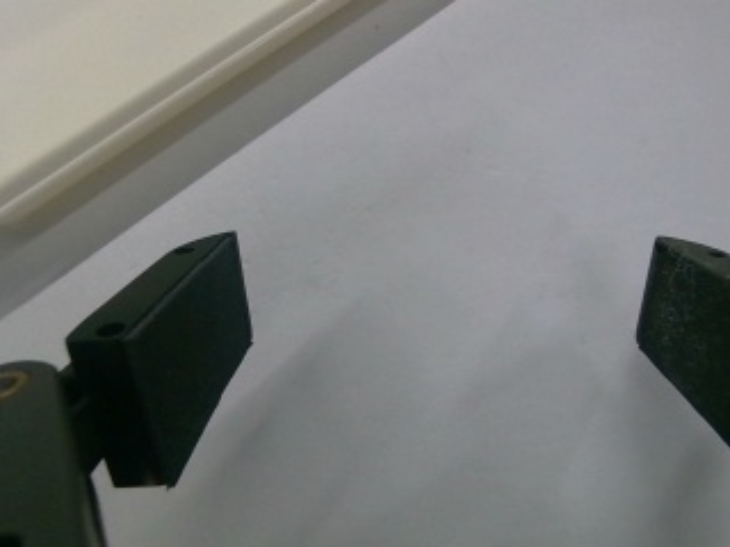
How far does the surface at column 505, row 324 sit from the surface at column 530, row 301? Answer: 0.4 inches.
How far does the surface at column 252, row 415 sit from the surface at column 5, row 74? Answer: 6.5 inches.
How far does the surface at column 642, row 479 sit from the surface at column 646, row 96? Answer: 4.4 inches.
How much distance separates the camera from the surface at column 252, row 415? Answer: 4.6 inches.
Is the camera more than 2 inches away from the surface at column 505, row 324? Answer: Yep.
